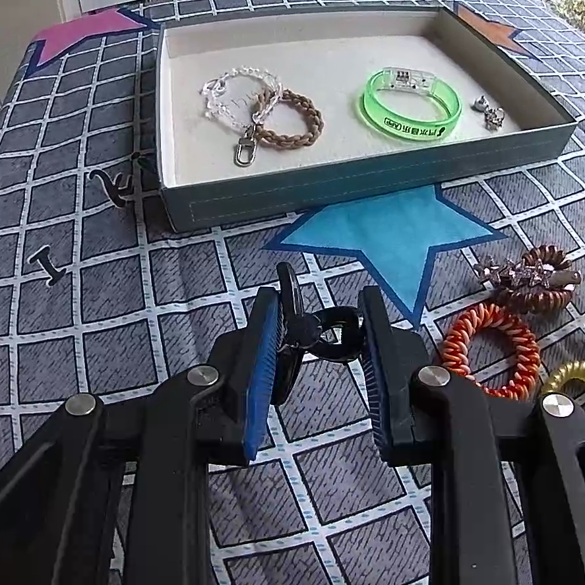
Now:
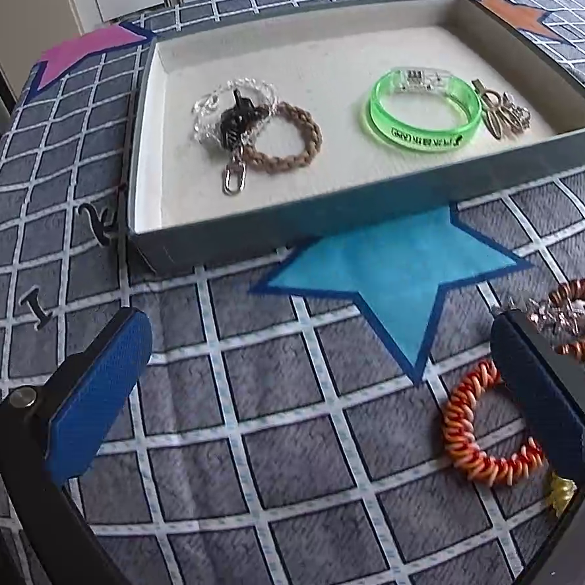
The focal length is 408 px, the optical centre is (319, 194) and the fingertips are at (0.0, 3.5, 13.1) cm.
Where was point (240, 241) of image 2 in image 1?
[254, 204]
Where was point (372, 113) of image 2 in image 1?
[366, 104]
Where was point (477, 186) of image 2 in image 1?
[457, 170]
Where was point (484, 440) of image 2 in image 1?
[477, 375]
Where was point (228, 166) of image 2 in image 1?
[240, 141]
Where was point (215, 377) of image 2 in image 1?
[237, 322]
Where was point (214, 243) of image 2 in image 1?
[230, 205]
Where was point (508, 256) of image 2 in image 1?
[485, 228]
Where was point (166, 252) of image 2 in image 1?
[190, 210]
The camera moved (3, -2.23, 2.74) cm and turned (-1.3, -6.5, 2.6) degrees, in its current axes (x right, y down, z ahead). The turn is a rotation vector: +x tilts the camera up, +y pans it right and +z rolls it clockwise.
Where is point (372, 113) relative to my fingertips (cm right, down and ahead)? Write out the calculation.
In image 1: (366, 104)
Lens distortion: small
Without the rotation = (366, 104) rotated by (1.3, 6.5, -2.6) degrees = (410, 89)
Parallax in x = 410 - 372 = 38 px
Pixels from centre = 410 - 319 = 91 px
Depth = (focal length × move right - pixels from centre × move ahead) / parallax = (408 × 3 - 91 × 2.74) / 38 = (1224 - 249.34) / 38 = 974.66 / 38 = 25.6 cm
Right of the camera = (x - centre x) × depth / focal length = (372 - 319) × 25.6 / 408 = 3.3 cm
Down from the camera = (y - centre y) × depth / focal length = (113 - 194) × 25.6 / 408 = -5.1 cm
Offset = (right, down, depth) - fingertips = (3.3, -5.1, 25.6) - (0.0, 3.5, 13.1) = (3.3, -8.6, 12.5) cm
Between the fingers? no
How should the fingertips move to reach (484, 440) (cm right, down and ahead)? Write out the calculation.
In image 1: (477, 375)
Lens distortion: too large to triangulate
Depth by eye ≈ 13.6 cm
Right of the camera ≈ 6.8 cm
Down from the camera ≈ 10.2 cm
Offset = (right, down, depth) - fingertips = (6.8, 10.2, 13.6) - (0.0, 3.5, 13.1) = (6.8, 6.7, 0.5) cm
Between the fingers? no
